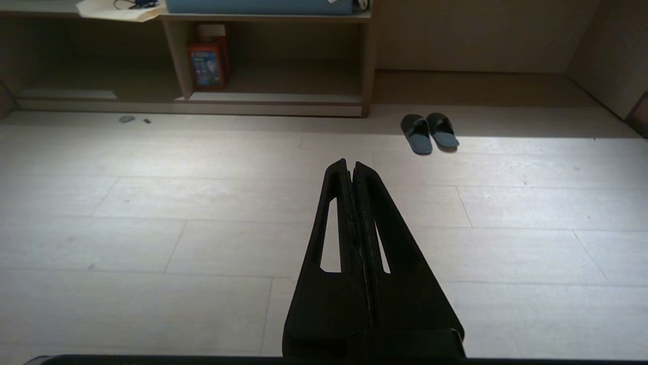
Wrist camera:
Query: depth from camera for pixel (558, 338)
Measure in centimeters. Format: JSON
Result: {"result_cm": 75.7}
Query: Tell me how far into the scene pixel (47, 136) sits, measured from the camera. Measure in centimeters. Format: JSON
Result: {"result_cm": 135.1}
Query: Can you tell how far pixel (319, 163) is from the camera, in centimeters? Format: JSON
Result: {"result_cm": 124.5}
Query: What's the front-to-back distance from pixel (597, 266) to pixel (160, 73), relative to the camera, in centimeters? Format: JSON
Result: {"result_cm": 74.1}
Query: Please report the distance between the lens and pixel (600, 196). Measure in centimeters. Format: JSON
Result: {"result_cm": 112.4}
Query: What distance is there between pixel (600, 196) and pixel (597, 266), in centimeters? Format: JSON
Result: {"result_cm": 34.2}
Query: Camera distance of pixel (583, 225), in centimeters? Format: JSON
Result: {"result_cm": 102.3}
